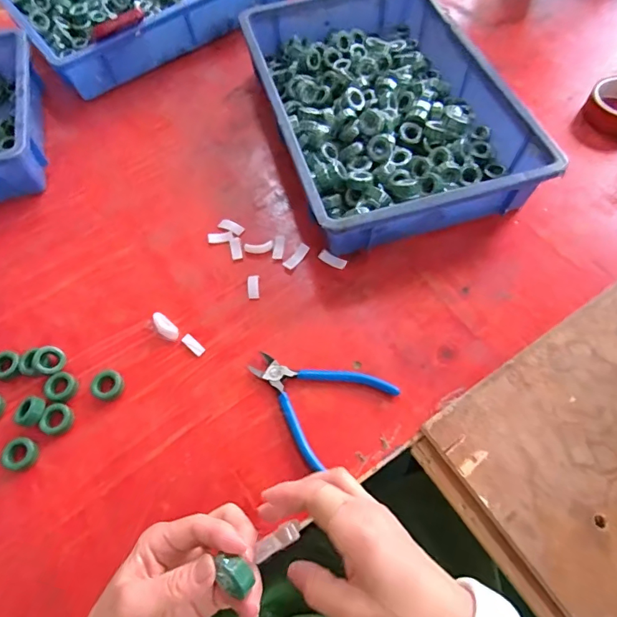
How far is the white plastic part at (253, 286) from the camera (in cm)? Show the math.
Opposite edges: (252, 275), (253, 300)
Physical size ≈ 2.9 cm
Apparent size = √((253 − 252)² + (300 − 275)²) = 25 px
Focal length ≈ 440 px
Distance from the camera = focal length × physical size / apparent size = 440 × 2.9 / 25 = 51.0 cm
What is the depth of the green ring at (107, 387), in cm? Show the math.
Opposite edges: (90, 385), (124, 385)
Physical size ≈ 3.6 cm
Apparent size = 124 − 90 = 34 px
Distance from the camera = focal length × physical size / apparent size = 440 × 3.6 / 34 = 46.6 cm
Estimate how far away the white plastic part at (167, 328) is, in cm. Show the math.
Opposite edges: (152, 314), (178, 339)
Physical size ≈ 4.0 cm
Apparent size = √((178 − 152)² + (339 − 314)²) = 36 px
Distance from the camera = focal length × physical size / apparent size = 440 × 4.0 / 36 = 48.9 cm
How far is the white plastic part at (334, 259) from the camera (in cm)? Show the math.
Opposite edges: (319, 253), (345, 267)
Physical size ≈ 3.6 cm
Apparent size = √((345 − 319)² + (267 − 253)²) = 30 px
Distance from the camera = focal length × physical size / apparent size = 440 × 3.6 / 30 = 52.8 cm
